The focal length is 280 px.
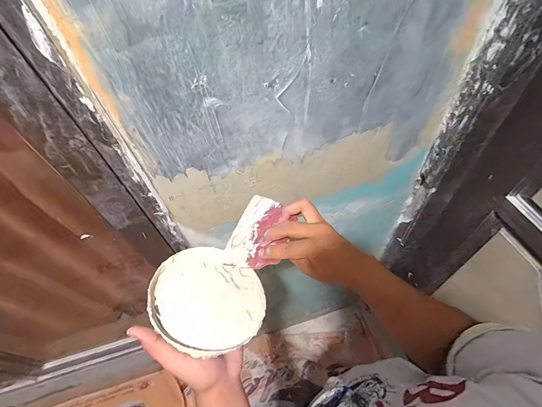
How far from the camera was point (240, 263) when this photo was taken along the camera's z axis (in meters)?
0.43

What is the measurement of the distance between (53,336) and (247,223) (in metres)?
1.12

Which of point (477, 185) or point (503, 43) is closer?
point (503, 43)

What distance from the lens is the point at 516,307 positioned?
0.65 m

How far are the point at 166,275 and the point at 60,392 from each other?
4.774 ft

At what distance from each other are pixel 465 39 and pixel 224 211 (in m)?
0.51

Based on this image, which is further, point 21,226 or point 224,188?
point 21,226

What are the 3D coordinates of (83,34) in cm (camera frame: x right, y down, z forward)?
(-20.1, -18.1, 30.4)

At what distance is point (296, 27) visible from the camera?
358 millimetres

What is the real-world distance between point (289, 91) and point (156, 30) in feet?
0.62

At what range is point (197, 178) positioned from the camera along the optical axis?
507 mm

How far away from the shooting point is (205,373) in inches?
12.80

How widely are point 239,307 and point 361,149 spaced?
384 mm

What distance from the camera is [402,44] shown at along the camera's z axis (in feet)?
1.35

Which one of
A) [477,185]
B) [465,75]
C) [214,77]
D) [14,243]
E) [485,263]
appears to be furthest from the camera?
[14,243]

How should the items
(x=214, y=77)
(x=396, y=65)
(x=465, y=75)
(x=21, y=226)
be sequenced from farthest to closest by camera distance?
1. (x=21, y=226)
2. (x=465, y=75)
3. (x=396, y=65)
4. (x=214, y=77)

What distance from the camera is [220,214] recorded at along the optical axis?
0.60 metres

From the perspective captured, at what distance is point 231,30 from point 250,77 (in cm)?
6.5

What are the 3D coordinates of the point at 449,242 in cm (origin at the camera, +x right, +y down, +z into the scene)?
(49.4, 10.8, 78.2)

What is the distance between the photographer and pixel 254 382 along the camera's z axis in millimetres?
1289

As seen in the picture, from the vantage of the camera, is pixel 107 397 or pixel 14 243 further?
pixel 107 397

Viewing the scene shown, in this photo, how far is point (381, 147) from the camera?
57.9 centimetres

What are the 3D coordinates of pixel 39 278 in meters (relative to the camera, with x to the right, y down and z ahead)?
(-0.845, 0.275, 1.033)
